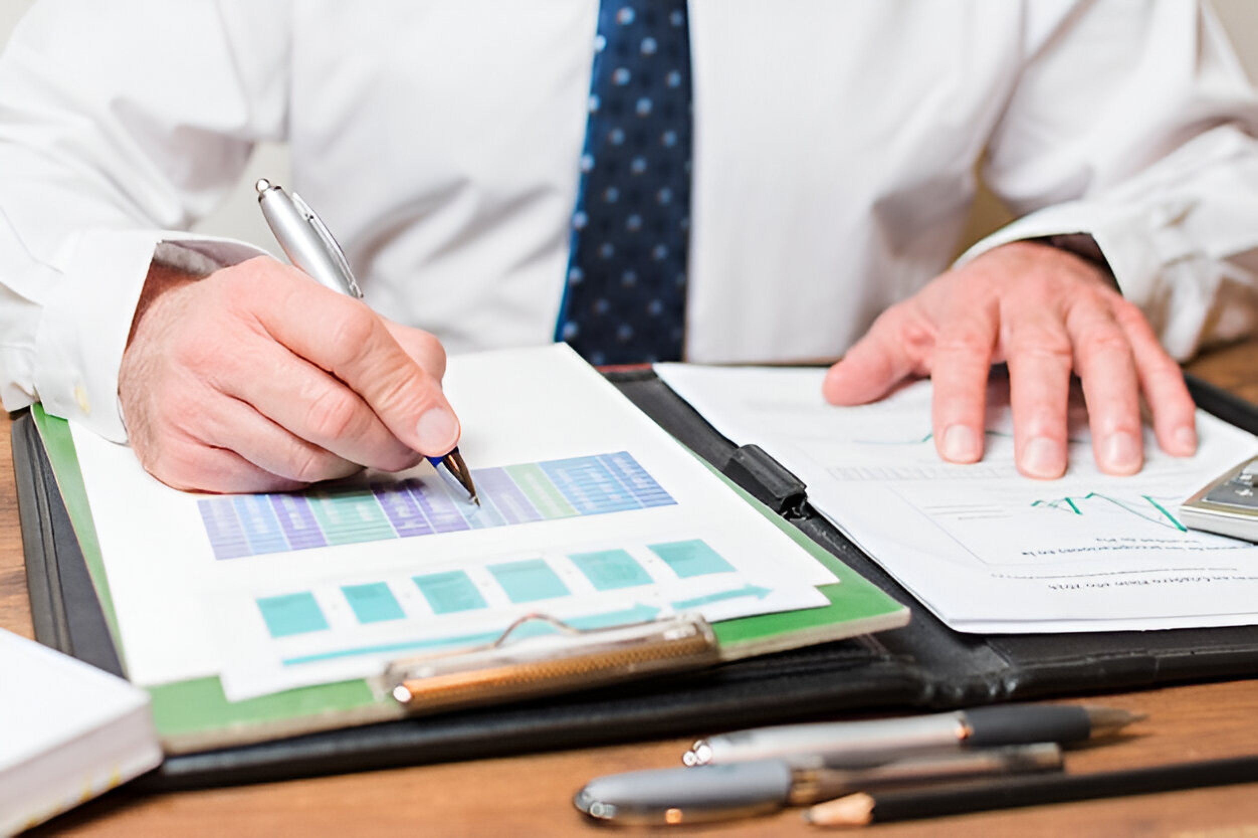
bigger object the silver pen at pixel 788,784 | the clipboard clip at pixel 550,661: the silver pen
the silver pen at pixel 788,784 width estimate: 0.4 inches
